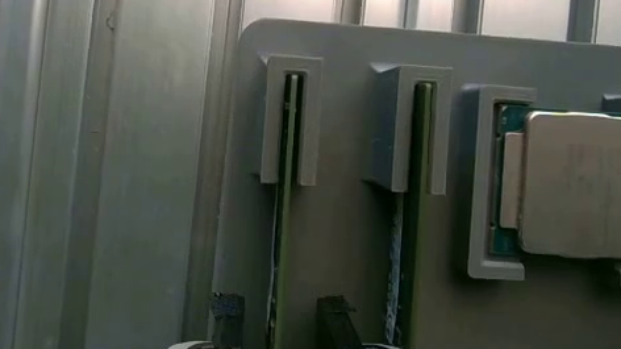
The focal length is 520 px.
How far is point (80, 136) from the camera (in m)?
0.169
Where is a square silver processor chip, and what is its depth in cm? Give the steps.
Location: (586, 161)
Edge pixels: (580, 258), (588, 114)
Span in pixels = sqrt((588 - 580)^2 + (258 - 114)^2) = 144 px
True span ≈ 4.3 cm
Depth = focal length * true span / span in pixels = 520 * 4.3 / 144 = 15.5 cm
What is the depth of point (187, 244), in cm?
16.9
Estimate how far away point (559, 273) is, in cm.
16.5
